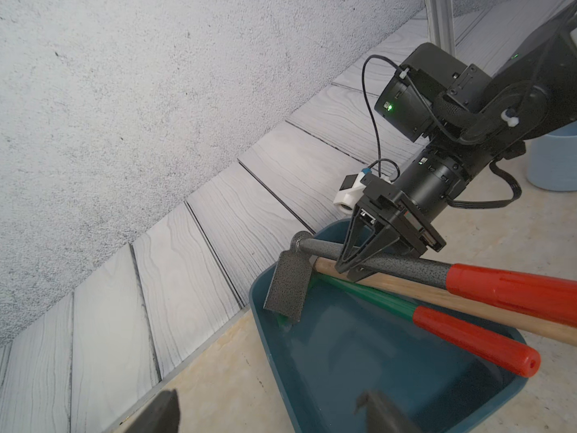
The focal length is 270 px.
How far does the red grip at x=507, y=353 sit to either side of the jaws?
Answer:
Best guess: 0.214 metres to the right.
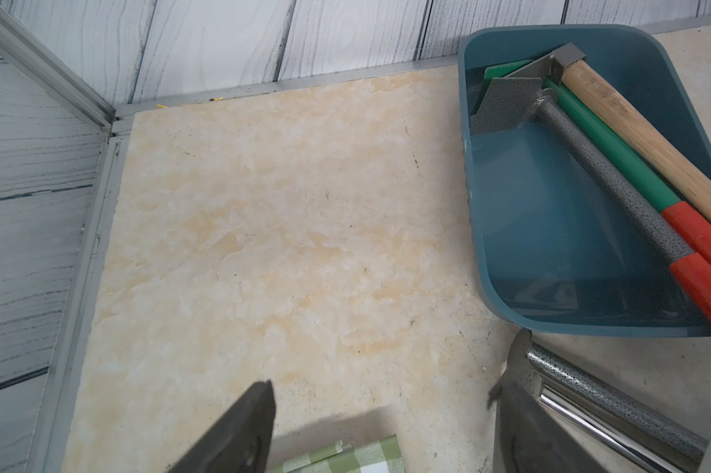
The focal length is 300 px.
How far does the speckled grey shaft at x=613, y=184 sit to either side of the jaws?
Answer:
Best guess: 0.229 metres to the right.
